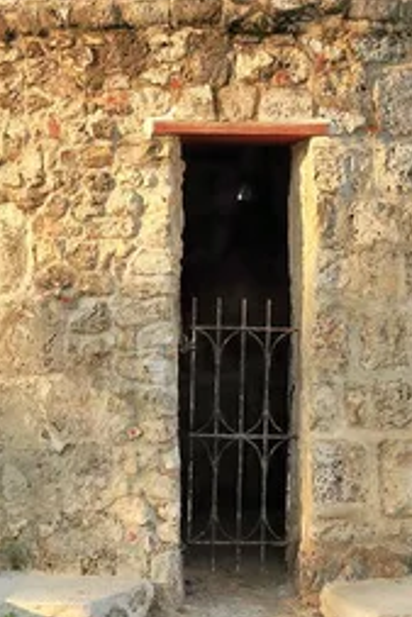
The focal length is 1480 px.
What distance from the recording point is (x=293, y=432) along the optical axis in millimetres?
7109

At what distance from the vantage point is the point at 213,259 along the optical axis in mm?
10621

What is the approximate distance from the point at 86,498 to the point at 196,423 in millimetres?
3558

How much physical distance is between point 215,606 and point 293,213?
1.89 meters

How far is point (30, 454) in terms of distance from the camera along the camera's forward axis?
6.93 metres

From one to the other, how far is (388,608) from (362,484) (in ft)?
2.41

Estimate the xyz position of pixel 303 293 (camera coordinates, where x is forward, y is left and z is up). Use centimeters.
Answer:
(686, -45, 7)

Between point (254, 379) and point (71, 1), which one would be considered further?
point (254, 379)

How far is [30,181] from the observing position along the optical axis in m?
6.96

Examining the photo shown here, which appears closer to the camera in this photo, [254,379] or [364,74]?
[364,74]

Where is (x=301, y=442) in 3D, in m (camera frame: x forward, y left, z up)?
(6.90, -0.44, -0.62)

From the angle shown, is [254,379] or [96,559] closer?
[96,559]

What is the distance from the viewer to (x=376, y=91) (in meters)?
6.81

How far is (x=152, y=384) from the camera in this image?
22.1 ft

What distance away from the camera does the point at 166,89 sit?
22.3ft

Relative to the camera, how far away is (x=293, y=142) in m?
6.91

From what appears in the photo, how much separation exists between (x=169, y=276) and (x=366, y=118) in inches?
46.2

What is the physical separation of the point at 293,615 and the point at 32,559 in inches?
48.9

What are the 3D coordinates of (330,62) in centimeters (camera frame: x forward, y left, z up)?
(678, -57, 114)

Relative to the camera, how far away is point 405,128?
22.5 ft

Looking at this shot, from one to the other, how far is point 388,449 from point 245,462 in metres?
3.63
